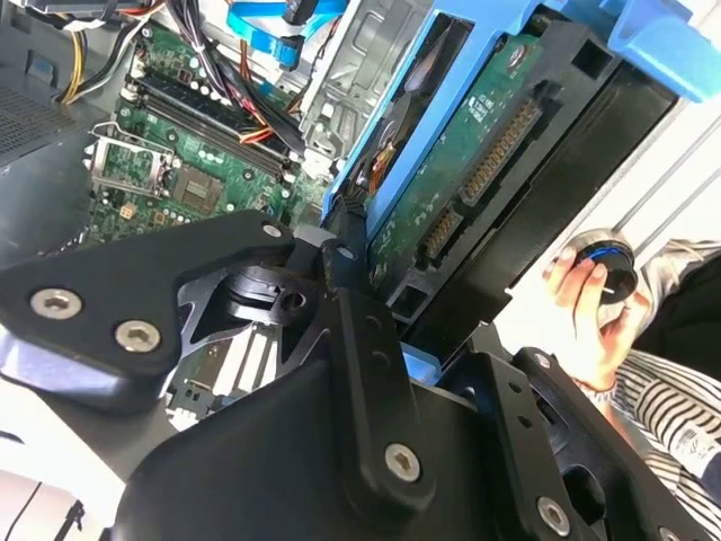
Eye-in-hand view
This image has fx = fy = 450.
camera range to the spot at pixel (282,436) - 7 centimetres
which farther the spot at pixel (561,396) or the spot at pixel (311,89) - the spot at pixel (311,89)
depth to the spot at pixel (561,222) - 10 centimetres
